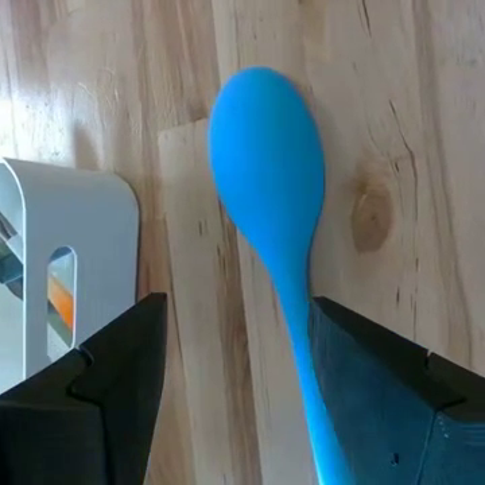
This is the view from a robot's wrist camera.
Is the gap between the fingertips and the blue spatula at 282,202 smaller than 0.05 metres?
No
